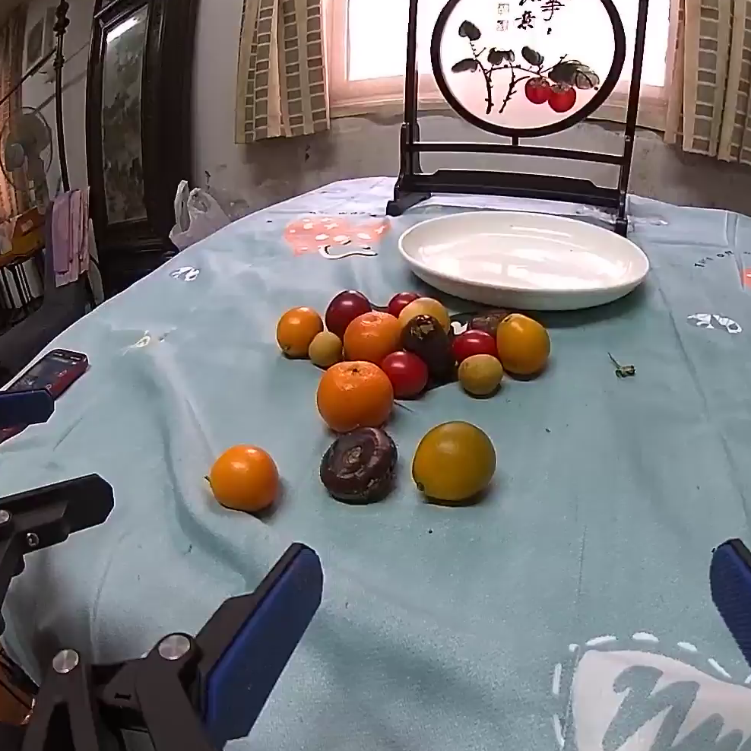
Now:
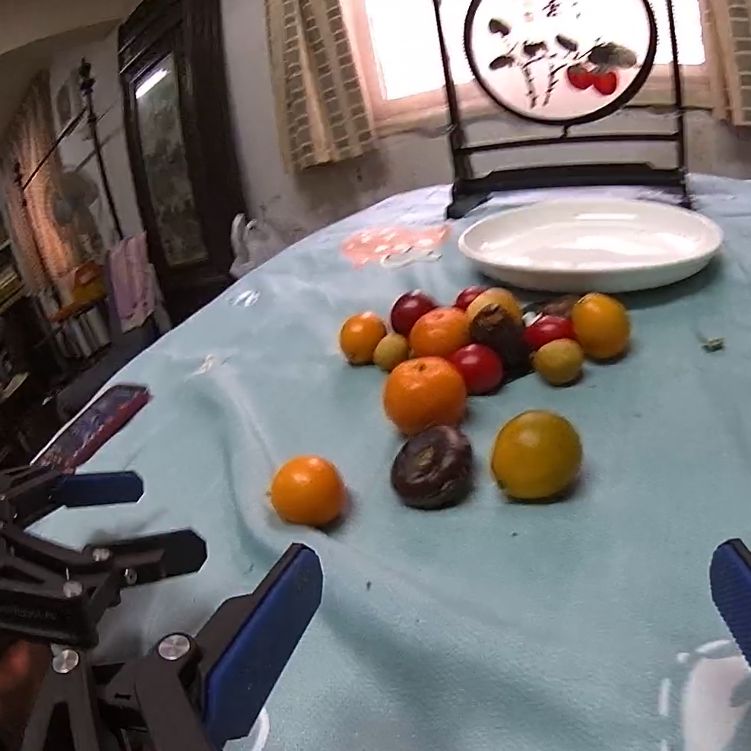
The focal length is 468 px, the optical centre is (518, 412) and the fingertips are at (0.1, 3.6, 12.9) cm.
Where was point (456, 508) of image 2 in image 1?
[378, 504]
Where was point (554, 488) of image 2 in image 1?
[467, 493]
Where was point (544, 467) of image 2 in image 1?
[460, 474]
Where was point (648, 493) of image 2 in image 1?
[550, 504]
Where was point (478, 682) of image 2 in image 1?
[399, 659]
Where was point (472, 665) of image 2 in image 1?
[394, 644]
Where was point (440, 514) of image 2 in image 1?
[364, 509]
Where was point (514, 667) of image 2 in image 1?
[430, 647]
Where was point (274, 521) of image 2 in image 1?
[212, 505]
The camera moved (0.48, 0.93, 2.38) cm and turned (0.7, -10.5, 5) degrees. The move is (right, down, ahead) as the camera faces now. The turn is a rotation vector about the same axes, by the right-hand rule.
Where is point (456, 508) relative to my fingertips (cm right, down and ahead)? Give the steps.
Same point in image 1: (378, 504)
Lens distortion: too large to triangulate
Depth by eye: about 20.8 cm
Right of the camera = (x - centre x) * depth / focal length = (456 - 518) * 20.8 / 468 = -2.8 cm
Down from the camera = (y - centre y) * depth / focal length = (508 - 412) * 20.8 / 468 = 4.3 cm
Offset = (right, down, depth) - fingertips = (-2.8, 4.3, 20.8) - (0.1, 3.6, 12.9) = (-2.9, 0.7, 7.9) cm
If I closed now, would that point be between the fingertips? no
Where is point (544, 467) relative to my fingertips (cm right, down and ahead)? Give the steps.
Same point in image 1: (460, 474)
Lens distortion: small
Corrected for the turn = (460, 474) rotated by (-0.7, 10.5, -5) degrees = (552, 481)
Shift in y = 481 - 467 = 14 px
Pixels from centre = 481 - 412 = 69 px
Depth = (focal length * move down - pixels from centre * move ahead) / shift = (468 * 0.93 - 69 * 2.38) / 14 = (435.24 - 164.22) / 14 = 271.02 / 14 = 19.4 cm
Right of the camera = (x - centre x) * depth / focal length = (544 - 518) * 19.4 / 468 = 1.1 cm
Down from the camera = (y - centre y) * depth / focal length = (467 - 412) * 19.4 / 468 = 2.3 cm
Offset = (right, down, depth) - fingertips = (1.1, 2.3, 19.4) - (0.1, 3.6, 12.9) = (1.0, -1.3, 6.5) cm
If I closed now, would that point be between the fingertips? no
